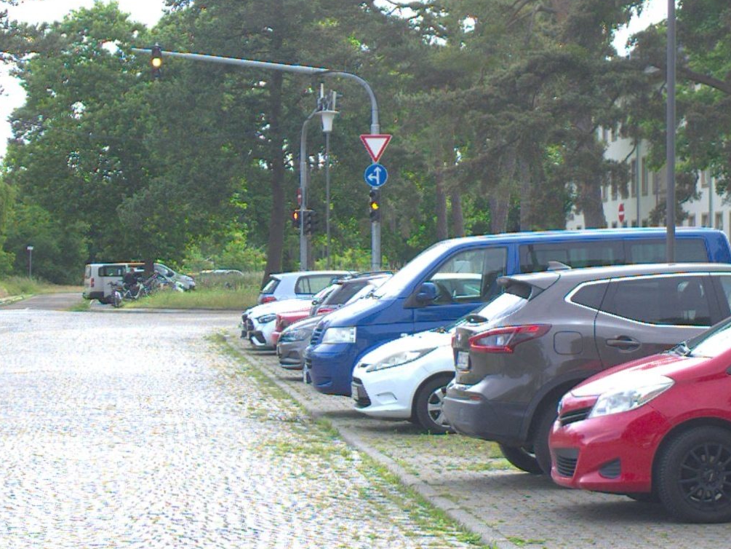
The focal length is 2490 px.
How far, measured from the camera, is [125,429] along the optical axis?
928 inches

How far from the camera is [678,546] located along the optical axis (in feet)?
46.8

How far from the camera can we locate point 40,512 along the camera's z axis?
604 inches

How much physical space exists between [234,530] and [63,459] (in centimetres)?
534

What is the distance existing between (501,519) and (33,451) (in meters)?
5.82

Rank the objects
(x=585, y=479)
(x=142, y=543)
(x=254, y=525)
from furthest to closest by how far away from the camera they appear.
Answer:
(x=585, y=479) → (x=254, y=525) → (x=142, y=543)

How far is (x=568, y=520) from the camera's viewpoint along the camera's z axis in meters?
15.8

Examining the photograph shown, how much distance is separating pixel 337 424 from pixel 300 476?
7530mm

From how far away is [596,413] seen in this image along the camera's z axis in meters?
15.6

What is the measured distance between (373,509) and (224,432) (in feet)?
22.8

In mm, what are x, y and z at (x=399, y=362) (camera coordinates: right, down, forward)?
(335, 853, 24313)

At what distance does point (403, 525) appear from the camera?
15.6 meters

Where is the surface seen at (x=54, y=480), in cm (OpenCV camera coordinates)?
(-218, 143, 1740)

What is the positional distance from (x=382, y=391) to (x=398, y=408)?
1.25ft

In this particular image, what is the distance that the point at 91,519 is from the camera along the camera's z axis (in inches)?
584

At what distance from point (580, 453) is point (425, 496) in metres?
2.51

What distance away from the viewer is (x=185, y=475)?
714 inches

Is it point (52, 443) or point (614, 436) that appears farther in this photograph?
point (52, 443)

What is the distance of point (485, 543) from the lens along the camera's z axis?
14608 mm

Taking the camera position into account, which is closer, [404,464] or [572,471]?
[572,471]

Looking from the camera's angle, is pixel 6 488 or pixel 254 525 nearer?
pixel 254 525

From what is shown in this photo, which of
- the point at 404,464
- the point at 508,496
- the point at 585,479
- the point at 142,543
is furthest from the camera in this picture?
the point at 404,464

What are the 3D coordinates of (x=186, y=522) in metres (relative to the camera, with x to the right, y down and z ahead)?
(-1.07, 1.47, 14.82)
